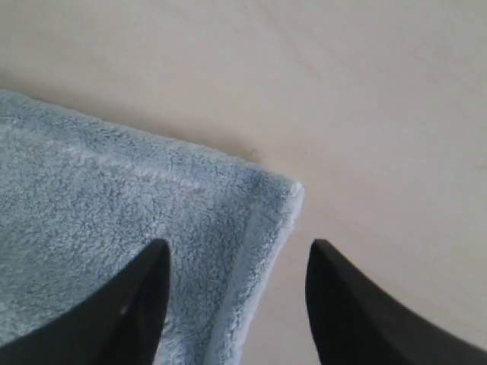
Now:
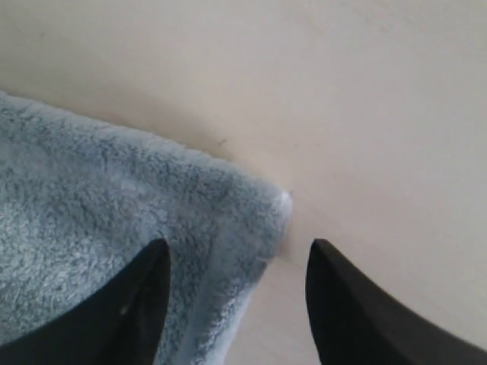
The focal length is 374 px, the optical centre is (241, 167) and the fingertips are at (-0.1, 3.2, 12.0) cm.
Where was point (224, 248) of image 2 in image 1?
[256, 225]
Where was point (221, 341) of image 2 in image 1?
[254, 292]
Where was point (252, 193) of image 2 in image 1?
[276, 183]
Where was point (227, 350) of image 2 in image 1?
[259, 300]
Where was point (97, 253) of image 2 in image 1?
[161, 234]
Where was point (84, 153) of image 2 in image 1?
[157, 159]
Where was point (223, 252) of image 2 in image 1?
[255, 228]
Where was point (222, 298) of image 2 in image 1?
[255, 259]
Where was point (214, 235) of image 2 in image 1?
[248, 217]
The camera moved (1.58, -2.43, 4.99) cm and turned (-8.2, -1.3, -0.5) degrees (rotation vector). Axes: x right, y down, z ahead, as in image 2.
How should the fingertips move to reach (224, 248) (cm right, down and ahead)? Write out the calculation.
Match in image 1: (256, 225)
Lens distortion: small
Without the rotation = (256, 225) rotated by (8.2, 1.3, 0.5) degrees = (264, 171)
Shift in y = 171 - 248 = -77 px
Pixels from centre = 171 - 167 = 4 px
Depth = (focal length × move down - pixels from centre × move ahead) / shift = (374 × (-2.43) - 4 × 4.99) / (-77) = (-908.82 - 19.96) / (-77) = -928.78 / (-77) = 12.1 cm
Right of the camera = (x - centre x) × depth / focal length = (224 - 241) × 12.1 / 374 = -0.5 cm
Down from the camera = (y - centre y) × depth / focal length = (248 - 167) × 12.1 / 374 = 2.6 cm
From the fingertips = (right, down, depth) - fingertips = (-0.5, 2.6, 12.1) - (-0.1, 3.2, 12.0) = (-0.4, -0.6, 0.1) cm
Between the fingers? yes
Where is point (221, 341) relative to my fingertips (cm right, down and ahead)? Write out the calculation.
Match in image 1: (254, 292)
Lens distortion: small
Without the rotation = (254, 292) rotated by (8.2, 1.3, 0.5) degrees = (261, 235)
Shift in y = 235 - 341 = -106 px
Pixels from centre = 235 - 167 = 68 px
Depth = (focal length × move down - pixels from centre × move ahead) / shift = (374 × (-2.43) - 68 × 4.99) / (-106) = (-908.82 - 339.32) / (-106) = -1248.14 / (-106) = 11.8 cm
Right of the camera = (x - centre x) × depth / focal length = (221 - 241) × 11.8 / 374 = -0.6 cm
Down from the camera = (y - centre y) × depth / focal length = (341 - 167) × 11.8 / 374 = 5.5 cm
From the fingertips = (right, down, depth) - fingertips = (-0.6, 5.5, 11.8) - (-0.1, 3.2, 12.0) = (-0.5, 2.3, -0.2) cm
Between the fingers? no
